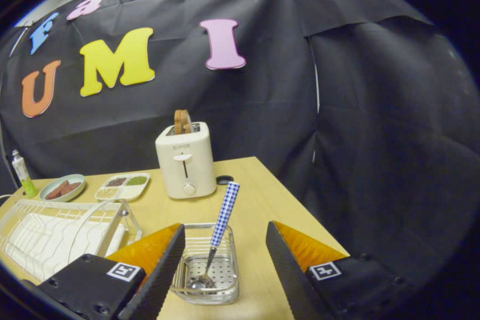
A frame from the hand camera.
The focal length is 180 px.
<question>Need the farther of the small white tray at 122,190 and the white toaster at 184,149 from the camera.</question>
<answer>The small white tray</answer>
<question>would the white toaster at 184,149 be more than 20 centimeters across</question>
<answer>No</answer>
<question>How far off is the spoon at 201,282 from whoever took this picture in centimetres?</question>
<answer>Approx. 16.3 centimeters</answer>
